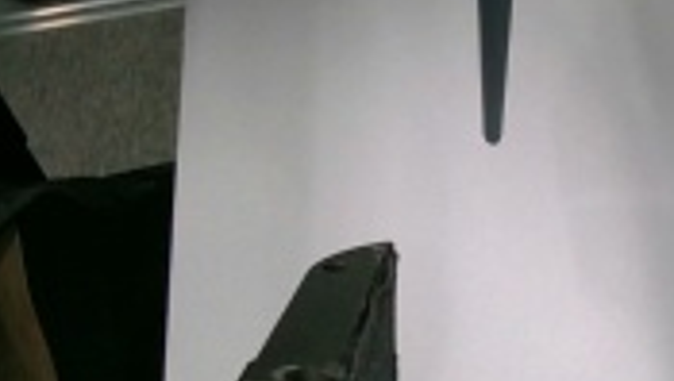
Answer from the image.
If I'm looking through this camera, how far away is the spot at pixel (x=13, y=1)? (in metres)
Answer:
1.39 m
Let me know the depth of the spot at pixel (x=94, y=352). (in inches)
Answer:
16 in
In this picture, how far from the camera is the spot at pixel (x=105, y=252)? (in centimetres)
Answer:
44 cm
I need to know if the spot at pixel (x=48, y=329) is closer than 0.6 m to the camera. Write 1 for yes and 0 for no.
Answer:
1
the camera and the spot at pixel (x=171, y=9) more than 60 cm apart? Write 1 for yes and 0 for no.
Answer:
1
